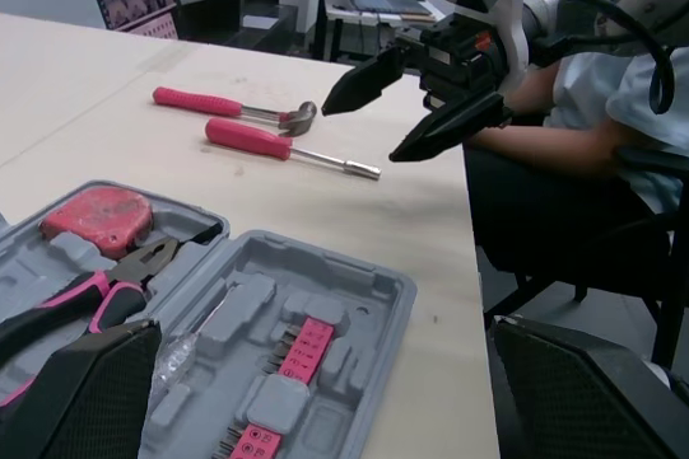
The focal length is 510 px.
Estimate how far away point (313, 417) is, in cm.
23.5
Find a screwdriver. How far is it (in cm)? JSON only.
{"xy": [223, 132], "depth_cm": 47.3}
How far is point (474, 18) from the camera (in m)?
0.312
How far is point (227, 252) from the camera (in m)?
0.313
